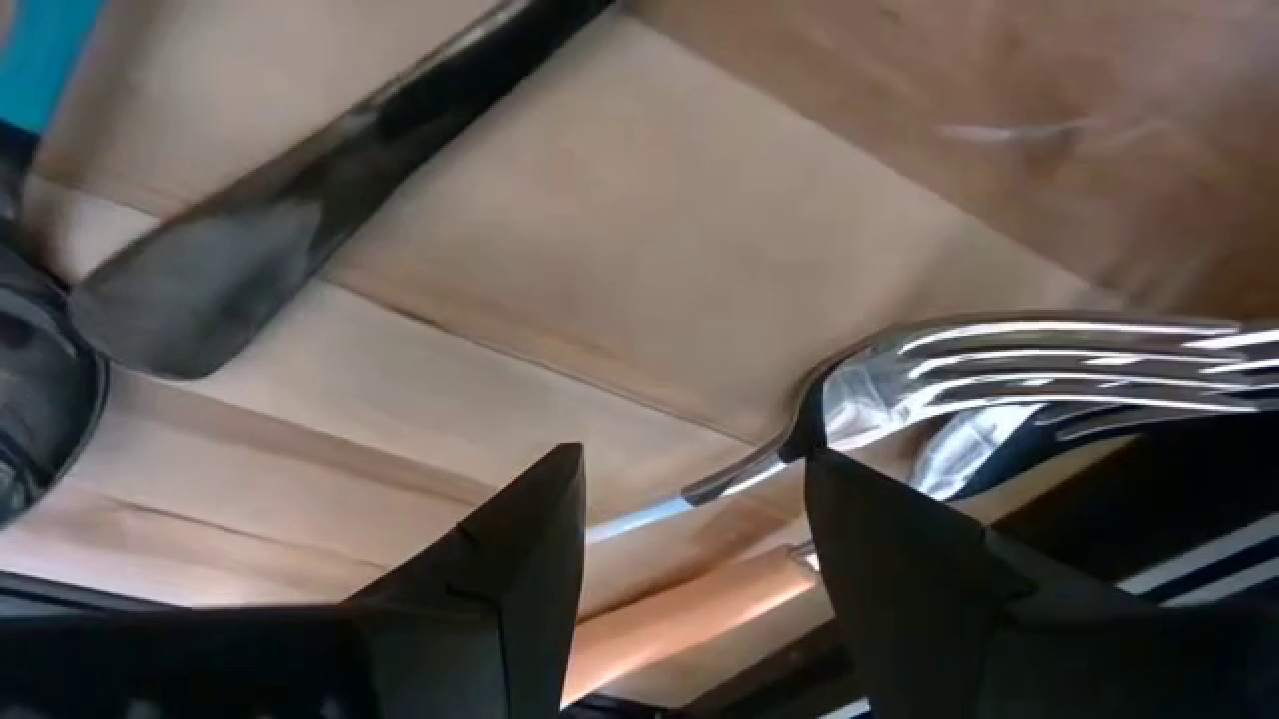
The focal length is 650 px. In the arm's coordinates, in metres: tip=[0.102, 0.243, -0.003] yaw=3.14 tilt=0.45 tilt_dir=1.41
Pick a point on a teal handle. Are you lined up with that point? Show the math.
Teal handle: pixel (50, 58)
Spot straight below the gripper: (715, 436)
Offset right in the picture ≈ -0.076 m
Offset up in the picture ≈ 0.064 m
Picture right, in the arm's axes = (cos(yaw), sin(yaw)) = (cos(3.14), sin(3.14)) = (-1.000, 0.002)
Picture up, in the arm's axes = (-sin(yaw), cos(yaw)) = (-0.002, -1.000)
Move = offset right * picture right + offset up * picture up = -0.076 * (-1.000, 0.002) + 0.064 * (-0.002, -1.000) = (0.076, -0.064) m
Goal = tip + move = (0.102, 0.243) + (0.076, -0.064) = (0.178, 0.179) m
Distance to move = sqrt(0.076^2 + (-0.064)^2) = 0.099 m
Lined up (within 0.02 m)? 0.099 >= 0.02, so no
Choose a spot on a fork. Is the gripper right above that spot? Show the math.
Fork: pixel (934, 368)
Spot straight below the gripper: (715, 436)
Offset right in the picture ≈ 0.033 m
Offset up in the picture ≈ 0.017 m
Picture right, in the arm's axes = (cos(yaw), sin(yaw)) = (cos(3.14), sin(3.14)) = (-1.000, 0.002)
Picture up, in the arm's axes = (-sin(yaw), cos(yaw)) = (-0.002, -1.000)
Move = offset right * picture right + offset up * picture up = 0.033 * (-1.000, 0.002) + 0.017 * (-0.002, -1.000) = (-0.033, -0.017) m
Goal = tip + move = (0.102, 0.243) + (-0.033, -0.017) = (0.069, 0.226) m
Distance to move = sqrt((-0.033)^2 + (-0.017)^2) = 0.037 m
Lined up (within 0.02 m)? 0.037 >= 0.02, so no
